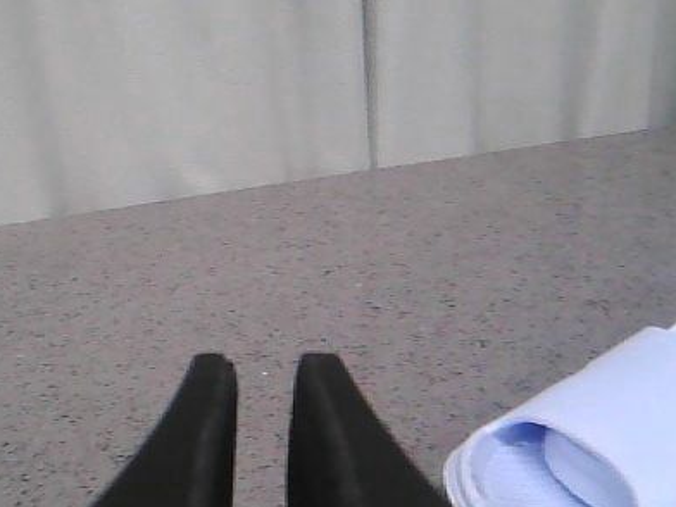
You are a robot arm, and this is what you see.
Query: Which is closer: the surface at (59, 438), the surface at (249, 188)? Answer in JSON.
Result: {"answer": "surface at (59, 438)"}
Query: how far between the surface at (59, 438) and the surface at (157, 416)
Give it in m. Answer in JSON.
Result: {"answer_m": 0.046}
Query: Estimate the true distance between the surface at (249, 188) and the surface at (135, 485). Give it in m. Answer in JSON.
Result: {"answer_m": 0.586}
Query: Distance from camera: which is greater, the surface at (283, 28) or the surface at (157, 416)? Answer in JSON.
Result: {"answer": "surface at (283, 28)"}
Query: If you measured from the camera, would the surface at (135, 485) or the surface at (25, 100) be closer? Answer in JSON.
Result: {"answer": "surface at (135, 485)"}
